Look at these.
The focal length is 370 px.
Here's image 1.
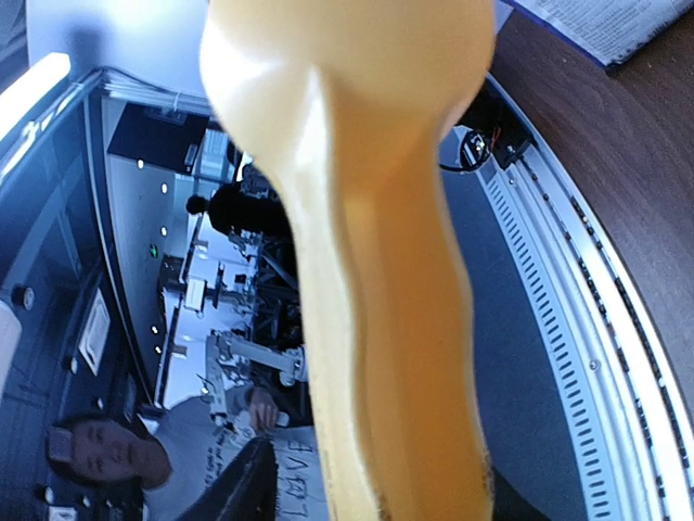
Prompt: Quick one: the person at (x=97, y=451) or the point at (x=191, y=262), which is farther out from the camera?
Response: The point at (x=191, y=262) is further away.

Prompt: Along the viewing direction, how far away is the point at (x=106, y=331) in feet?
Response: Around 13.1 feet.

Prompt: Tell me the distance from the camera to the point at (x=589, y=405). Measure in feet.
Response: Somewhere near 1.0 feet.

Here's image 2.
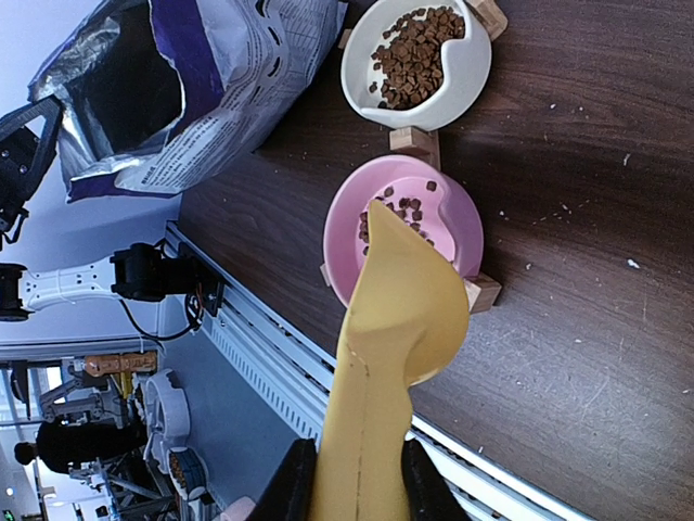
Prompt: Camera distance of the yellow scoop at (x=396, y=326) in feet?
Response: 0.4 feet or so.

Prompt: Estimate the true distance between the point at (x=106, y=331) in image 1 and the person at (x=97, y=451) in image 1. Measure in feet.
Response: Estimated: 14.1 feet.

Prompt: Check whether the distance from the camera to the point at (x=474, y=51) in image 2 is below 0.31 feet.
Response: Nope.

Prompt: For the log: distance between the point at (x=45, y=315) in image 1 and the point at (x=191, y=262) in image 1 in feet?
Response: Around 6.0 feet.

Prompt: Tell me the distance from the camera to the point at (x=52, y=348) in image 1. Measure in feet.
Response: 10.1 feet.

